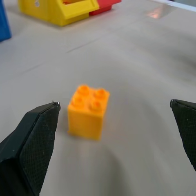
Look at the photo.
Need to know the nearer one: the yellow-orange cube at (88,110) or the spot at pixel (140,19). the yellow-orange cube at (88,110)
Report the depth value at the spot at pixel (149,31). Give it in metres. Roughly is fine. 0.37 metres
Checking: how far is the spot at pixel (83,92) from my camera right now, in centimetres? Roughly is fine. 14 centimetres
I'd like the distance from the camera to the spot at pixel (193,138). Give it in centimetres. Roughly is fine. 8 centimetres
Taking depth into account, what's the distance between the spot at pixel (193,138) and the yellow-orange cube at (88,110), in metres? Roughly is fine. 0.08 metres
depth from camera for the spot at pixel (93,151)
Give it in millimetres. 143 millimetres
